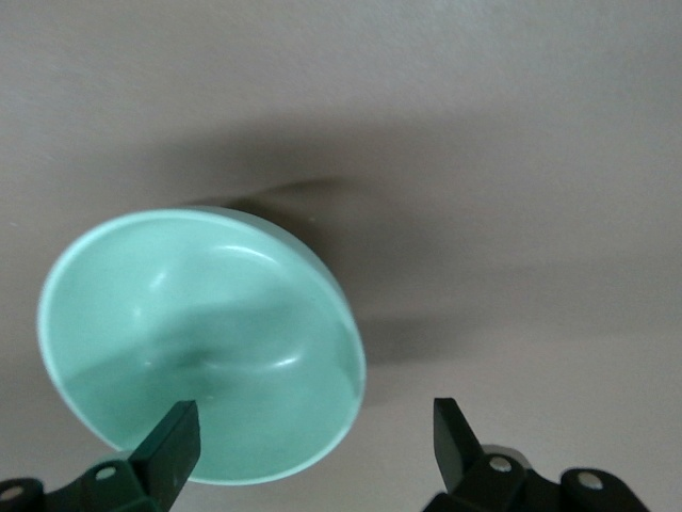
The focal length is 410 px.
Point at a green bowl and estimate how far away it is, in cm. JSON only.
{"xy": [203, 304], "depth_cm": 20.4}
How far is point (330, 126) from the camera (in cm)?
17.5
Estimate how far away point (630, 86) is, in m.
0.161
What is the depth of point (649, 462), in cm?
23.5
